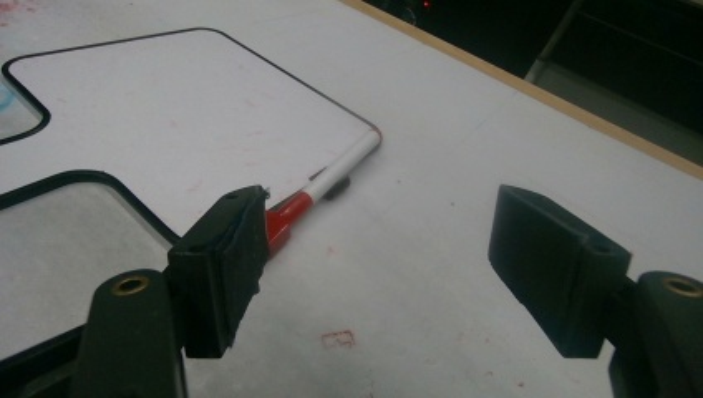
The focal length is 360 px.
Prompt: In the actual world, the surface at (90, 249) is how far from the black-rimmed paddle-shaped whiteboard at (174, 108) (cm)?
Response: 11.0 cm.

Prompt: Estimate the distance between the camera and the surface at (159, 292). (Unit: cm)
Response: 6.3 cm.

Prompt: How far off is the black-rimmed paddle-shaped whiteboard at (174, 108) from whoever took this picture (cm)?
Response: 23.1 cm.

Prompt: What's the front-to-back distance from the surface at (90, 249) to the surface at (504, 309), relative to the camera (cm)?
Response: 2.7 cm.

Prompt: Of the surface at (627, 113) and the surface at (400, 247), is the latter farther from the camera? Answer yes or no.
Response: No.

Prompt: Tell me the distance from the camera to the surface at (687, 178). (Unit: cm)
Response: 33.2 cm.

